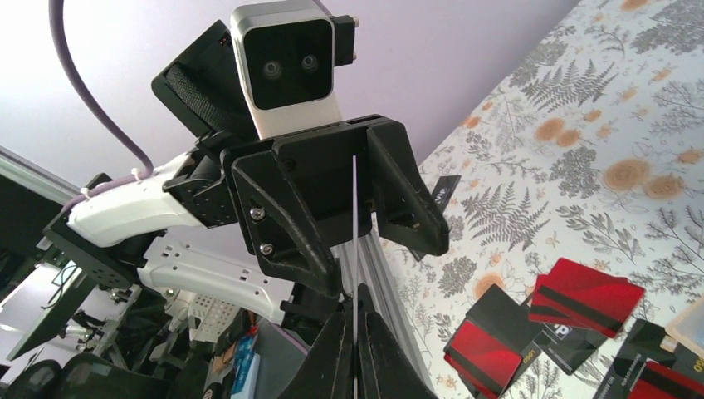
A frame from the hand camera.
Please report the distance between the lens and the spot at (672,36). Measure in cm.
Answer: Roughly 44.0 centimeters from the viewpoint.
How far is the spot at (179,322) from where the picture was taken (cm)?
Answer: 133.6 centimeters.
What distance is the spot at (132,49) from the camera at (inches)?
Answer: That's 22.8 inches.
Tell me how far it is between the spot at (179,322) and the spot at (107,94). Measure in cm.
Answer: 99.6 centimeters or so.
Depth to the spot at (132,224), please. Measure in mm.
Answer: 372 millimeters from the camera.
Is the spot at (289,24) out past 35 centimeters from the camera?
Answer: nope
